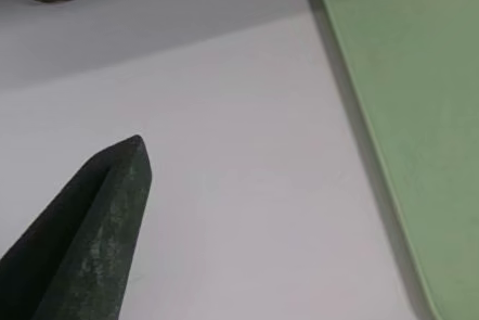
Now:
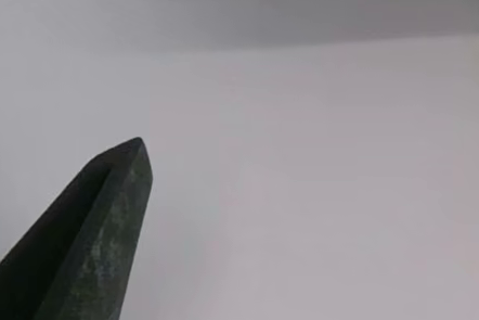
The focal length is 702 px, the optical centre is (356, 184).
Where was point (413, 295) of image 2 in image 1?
[278, 300]
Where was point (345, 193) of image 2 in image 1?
[192, 210]
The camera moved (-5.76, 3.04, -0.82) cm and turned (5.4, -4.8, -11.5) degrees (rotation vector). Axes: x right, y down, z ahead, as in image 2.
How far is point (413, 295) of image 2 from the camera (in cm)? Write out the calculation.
Same point in image 1: (278, 300)
Lens distortion: small
Without the rotation = (278, 300) rotated by (-5.4, 4.8, 11.5) degrees = (307, 355)
Parallax in x = 307 − 413 = -106 px
Pixels from centre = 307 − 356 = -49 px
Depth = (focal length × move right − pixels from centre × move ahead) ÷ parallax = (702 × (-5.76) − (-49) × (-0.82)) ÷ (-106) = (-4043.52 − 40.18) ÷ (-106) = -4083.7 ÷ (-106) = 38.5 cm
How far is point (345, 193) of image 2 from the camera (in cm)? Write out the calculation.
Same point in image 1: (192, 210)
Lens distortion: small
Without the rotation = (192, 210) rotated by (-5.4, 4.8, 11.5) degrees = (243, 248)
Parallax in x = 243 − 345 = -102 px
Pixels from centre = 243 − 356 = -113 px
Depth = (focal length × move right − pixels from centre × move ahead) ÷ parallax = (702 × (-5.76) − (-113) × (-0.82)) ÷ (-102) = (-4043.52 − 92.66) ÷ (-102) = -4136.18 ÷ (-102) = 40.6 cm
